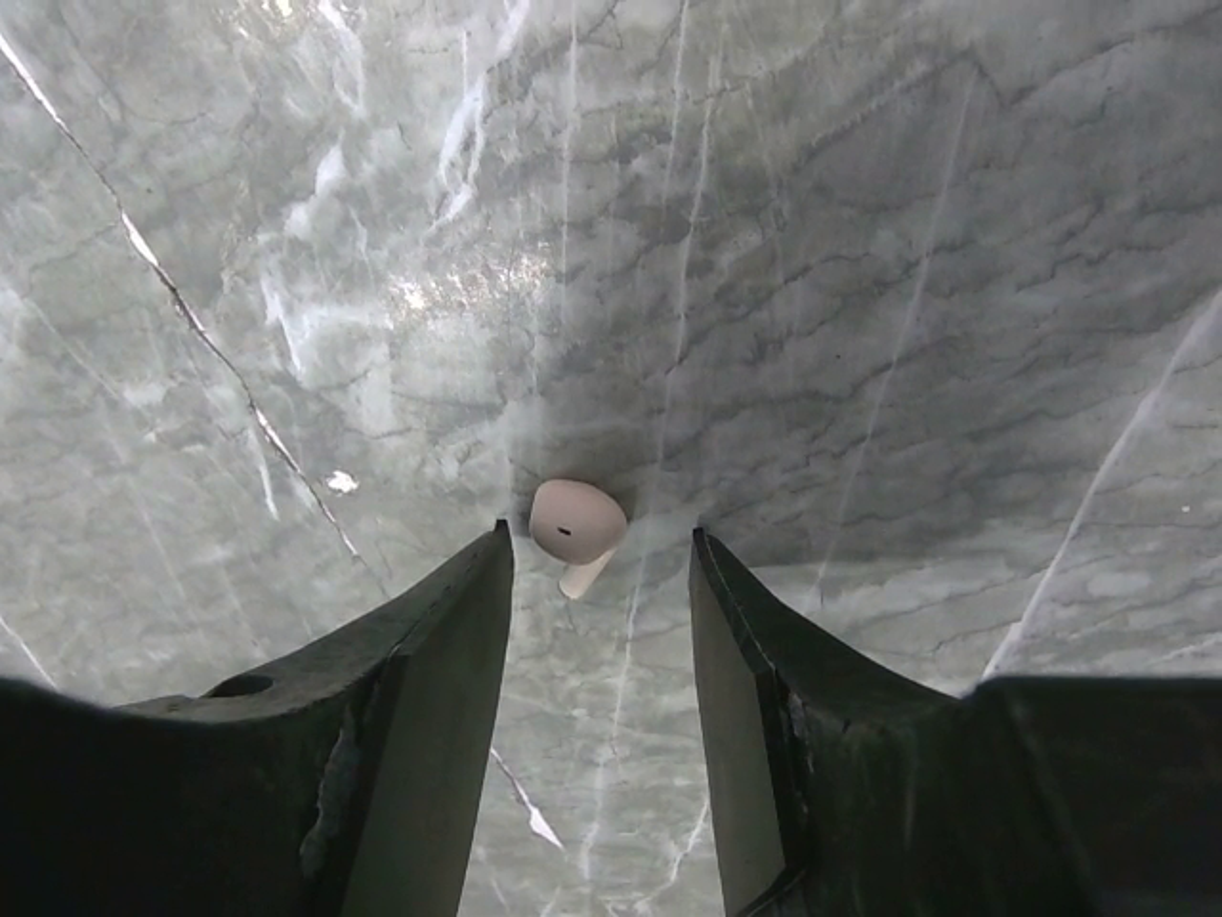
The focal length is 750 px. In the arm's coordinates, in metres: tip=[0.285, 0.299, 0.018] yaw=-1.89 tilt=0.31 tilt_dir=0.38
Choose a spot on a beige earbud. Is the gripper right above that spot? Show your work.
Beige earbud: pixel (579, 524)
Where the gripper would land: (598, 547)
Offset right in the picture: about -0.003 m
Offset up in the picture: about 0.006 m
Picture right, in the arm's axes = (cos(yaw), sin(yaw)) = (cos(-1.89), sin(-1.89)) = (-0.314, -0.949)
Picture up, in the arm's axes = (-sin(yaw), cos(yaw)) = (0.949, -0.314)
Move = offset right * picture right + offset up * picture up = -0.003 * (-0.314, -0.949) + 0.006 * (0.949, -0.314) = (0.007, 0.001) m
Target = tip + move = (0.285, 0.299) + (0.007, 0.001) = (0.292, 0.300) m
Length of the move = sqrt(0.007^2 + 0.001^2) = 0.007 m
Lined up (within 0.02 m)? 0.007 < 0.02, so yes
